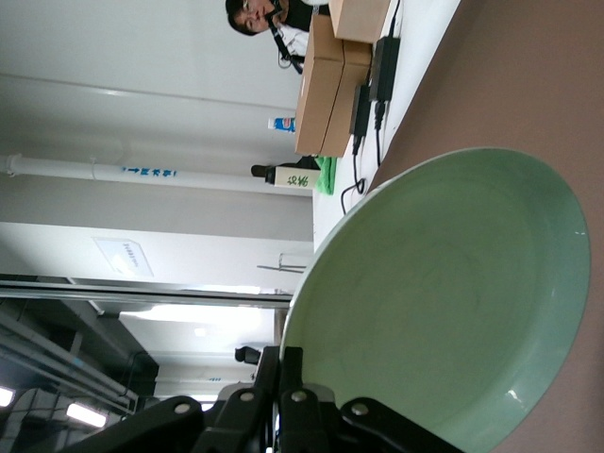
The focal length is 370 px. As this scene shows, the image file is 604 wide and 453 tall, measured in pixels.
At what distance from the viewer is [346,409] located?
0.361ft

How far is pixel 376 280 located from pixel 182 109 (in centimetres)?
219.3

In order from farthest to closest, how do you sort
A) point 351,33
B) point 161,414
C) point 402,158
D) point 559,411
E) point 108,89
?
point 108,89 → point 351,33 → point 402,158 → point 559,411 → point 161,414

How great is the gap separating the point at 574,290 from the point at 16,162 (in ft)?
8.981

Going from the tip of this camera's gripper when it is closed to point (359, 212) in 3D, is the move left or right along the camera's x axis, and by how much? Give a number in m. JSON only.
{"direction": "right", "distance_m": 0.034}

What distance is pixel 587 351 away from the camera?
0.762 ft

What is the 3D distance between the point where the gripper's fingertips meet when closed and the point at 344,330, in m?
0.036

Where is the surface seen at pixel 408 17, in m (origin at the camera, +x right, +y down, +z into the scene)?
(0.216, -0.446, 0.759)

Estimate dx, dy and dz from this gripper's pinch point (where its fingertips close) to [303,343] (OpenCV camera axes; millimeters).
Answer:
(10, -9, 6)

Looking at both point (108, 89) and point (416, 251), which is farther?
point (108, 89)

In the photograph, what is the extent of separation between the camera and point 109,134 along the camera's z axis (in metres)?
2.215

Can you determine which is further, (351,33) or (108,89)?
(108,89)

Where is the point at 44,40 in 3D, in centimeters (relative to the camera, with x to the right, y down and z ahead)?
(-132.6, -97.1, 185.1)

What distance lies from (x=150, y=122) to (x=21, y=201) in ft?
2.987

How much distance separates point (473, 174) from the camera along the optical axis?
168mm

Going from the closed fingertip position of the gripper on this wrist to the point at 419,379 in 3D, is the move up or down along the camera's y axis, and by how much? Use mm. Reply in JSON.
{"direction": "down", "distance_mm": 20}

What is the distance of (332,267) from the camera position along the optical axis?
0.168m

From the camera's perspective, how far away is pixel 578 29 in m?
0.260

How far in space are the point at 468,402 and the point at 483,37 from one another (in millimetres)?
370

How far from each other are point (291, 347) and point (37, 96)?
2.553m

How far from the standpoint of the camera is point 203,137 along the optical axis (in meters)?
2.238

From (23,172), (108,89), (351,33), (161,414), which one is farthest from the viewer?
(23,172)

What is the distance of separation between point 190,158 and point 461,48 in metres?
2.122

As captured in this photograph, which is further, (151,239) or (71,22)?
(151,239)

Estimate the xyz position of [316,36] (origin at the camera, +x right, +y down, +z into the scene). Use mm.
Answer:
(35, -581, 1088)

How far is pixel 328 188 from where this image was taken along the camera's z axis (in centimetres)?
138.5

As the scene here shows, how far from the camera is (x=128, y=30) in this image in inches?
71.34
